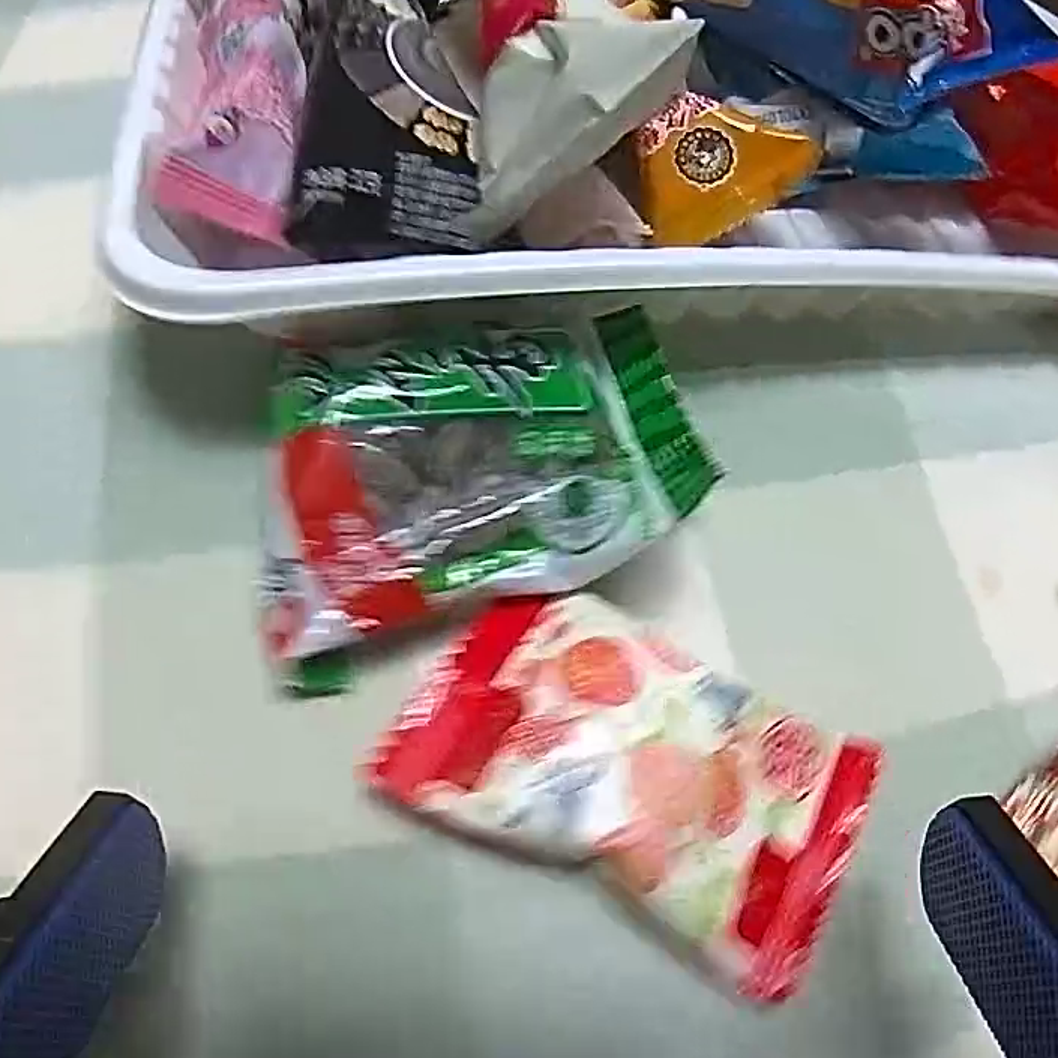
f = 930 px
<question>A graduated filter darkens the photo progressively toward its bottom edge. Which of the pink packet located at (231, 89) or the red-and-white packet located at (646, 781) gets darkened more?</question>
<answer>the red-and-white packet</answer>
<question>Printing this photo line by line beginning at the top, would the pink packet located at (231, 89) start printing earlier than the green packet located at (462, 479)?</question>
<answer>yes</answer>
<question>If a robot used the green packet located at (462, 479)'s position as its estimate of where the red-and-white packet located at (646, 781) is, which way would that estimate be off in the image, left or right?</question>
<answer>left</answer>
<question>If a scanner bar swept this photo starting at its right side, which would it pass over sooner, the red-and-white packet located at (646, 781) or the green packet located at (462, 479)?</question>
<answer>the red-and-white packet</answer>
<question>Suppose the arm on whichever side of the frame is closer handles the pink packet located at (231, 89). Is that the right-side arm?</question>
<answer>no</answer>
